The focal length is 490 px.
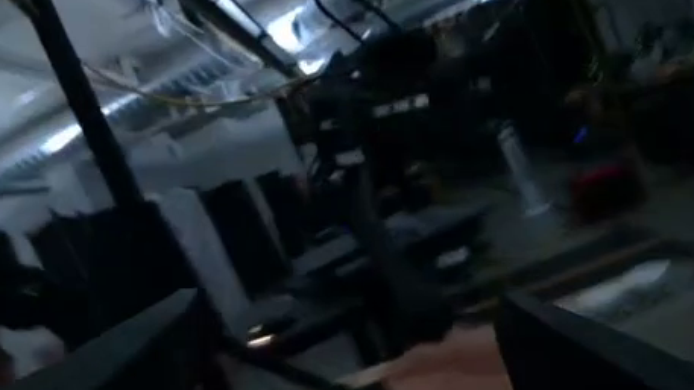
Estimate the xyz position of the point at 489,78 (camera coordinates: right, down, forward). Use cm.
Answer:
(14.1, -11.6, 50.9)

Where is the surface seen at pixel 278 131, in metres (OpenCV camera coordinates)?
(-0.741, -0.674, 5.264)

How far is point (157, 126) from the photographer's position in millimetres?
4959

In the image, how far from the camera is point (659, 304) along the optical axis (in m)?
0.624

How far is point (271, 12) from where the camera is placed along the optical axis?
4446 mm

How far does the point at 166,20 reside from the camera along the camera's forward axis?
3908mm

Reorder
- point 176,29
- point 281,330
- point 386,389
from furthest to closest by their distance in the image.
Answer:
point 176,29 > point 281,330 > point 386,389

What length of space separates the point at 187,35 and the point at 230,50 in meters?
0.472

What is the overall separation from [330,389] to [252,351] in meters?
0.147

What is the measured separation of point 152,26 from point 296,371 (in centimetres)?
385.3

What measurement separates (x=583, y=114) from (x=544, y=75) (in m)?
0.538

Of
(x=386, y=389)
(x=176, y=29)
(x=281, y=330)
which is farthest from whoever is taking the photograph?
(x=176, y=29)

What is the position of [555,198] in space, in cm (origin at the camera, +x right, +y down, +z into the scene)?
(190.9, 3.6, 469.0)

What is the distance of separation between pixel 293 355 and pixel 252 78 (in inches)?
170.60

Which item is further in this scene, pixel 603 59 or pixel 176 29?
pixel 603 59

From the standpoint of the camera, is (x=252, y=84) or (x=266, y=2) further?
(x=252, y=84)

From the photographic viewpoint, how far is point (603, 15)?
460.1 cm

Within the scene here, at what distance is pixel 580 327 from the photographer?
8.6cm

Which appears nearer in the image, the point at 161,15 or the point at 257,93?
the point at 161,15

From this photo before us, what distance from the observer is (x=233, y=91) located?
5064 mm

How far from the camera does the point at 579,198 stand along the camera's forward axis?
14.113ft

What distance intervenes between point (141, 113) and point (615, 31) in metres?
4.388

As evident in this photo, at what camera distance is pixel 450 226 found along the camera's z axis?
4.551 feet
